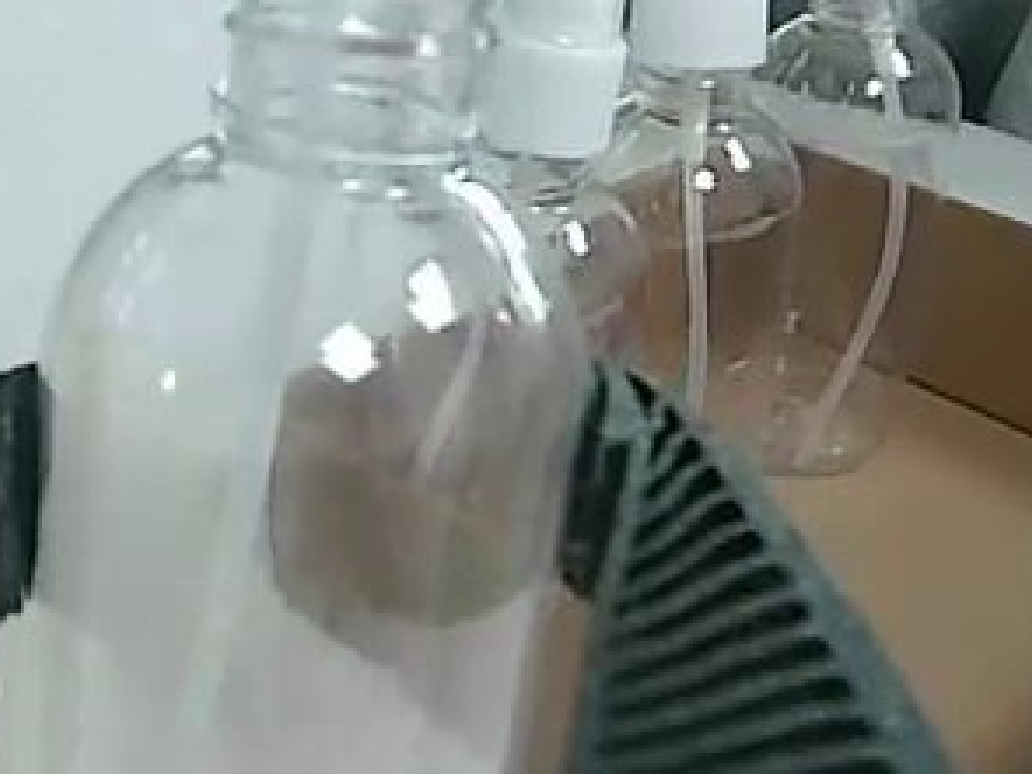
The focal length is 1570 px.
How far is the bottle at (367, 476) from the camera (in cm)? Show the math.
Real span ≈ 4.0 cm
Edges: (50, 466), (564, 483)
Span in the image = sqrt((564 - 50)^2 + (483 - 466)^2) = 514 px
Distance = focal length * real span / span in the image = 1570 * 4.0 / 514 = 12.2 cm
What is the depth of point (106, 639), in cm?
12.5
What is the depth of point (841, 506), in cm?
33.5
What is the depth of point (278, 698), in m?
0.124
